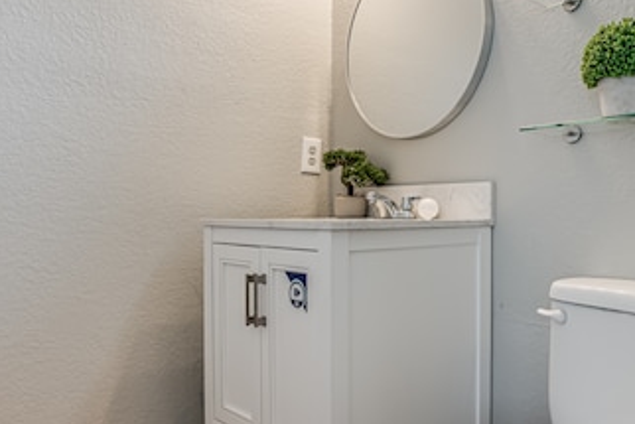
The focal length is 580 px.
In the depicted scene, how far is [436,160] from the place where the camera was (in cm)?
160

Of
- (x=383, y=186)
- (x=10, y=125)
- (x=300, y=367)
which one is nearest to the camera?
(x=300, y=367)

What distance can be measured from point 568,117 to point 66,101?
3.98ft

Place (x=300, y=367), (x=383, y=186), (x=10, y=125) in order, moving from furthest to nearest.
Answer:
(x=383, y=186), (x=10, y=125), (x=300, y=367)

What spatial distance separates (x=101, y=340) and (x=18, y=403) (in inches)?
8.5

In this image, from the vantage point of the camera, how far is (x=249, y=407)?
4.76 ft

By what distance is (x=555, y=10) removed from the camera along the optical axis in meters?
1.29

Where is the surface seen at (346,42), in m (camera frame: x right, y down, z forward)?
(0.10, -0.55, 1.89)

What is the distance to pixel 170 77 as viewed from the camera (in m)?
1.69

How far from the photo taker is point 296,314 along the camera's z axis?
4.19 ft

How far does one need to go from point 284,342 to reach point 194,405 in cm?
57

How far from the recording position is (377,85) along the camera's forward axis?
5.83ft

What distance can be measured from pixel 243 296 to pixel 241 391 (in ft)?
0.78

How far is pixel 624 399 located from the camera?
3.28ft

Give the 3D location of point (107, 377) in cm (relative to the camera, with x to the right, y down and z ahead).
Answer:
(-52, 43, 161)

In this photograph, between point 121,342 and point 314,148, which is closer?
point 121,342

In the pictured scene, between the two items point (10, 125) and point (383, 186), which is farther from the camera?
point (383, 186)

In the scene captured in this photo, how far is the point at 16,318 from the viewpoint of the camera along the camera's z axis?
4.93 feet

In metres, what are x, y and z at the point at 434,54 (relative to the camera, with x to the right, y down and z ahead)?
(0.33, -0.44, 1.59)

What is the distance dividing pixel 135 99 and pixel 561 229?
3.76 ft

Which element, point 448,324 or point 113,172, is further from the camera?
point 113,172

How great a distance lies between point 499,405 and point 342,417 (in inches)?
19.1

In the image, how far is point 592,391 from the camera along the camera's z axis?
1055 millimetres
